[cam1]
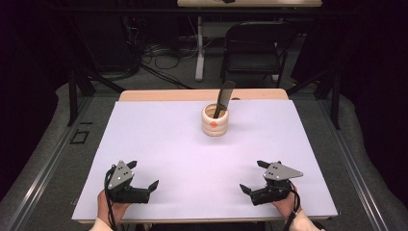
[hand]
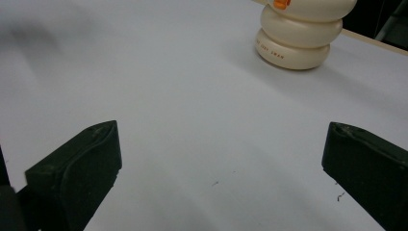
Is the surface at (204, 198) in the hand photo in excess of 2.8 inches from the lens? Yes
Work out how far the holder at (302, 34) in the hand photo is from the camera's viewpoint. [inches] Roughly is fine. Roughly 10 inches.
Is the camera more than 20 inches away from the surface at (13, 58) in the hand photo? No
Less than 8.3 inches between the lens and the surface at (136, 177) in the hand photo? Yes
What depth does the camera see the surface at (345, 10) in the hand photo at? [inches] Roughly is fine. Its depth is about 9 inches.
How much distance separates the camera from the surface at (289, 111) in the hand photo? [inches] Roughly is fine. Depth: 9 inches.
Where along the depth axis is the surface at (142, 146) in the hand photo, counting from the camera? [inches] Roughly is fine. Close to 7 inches.
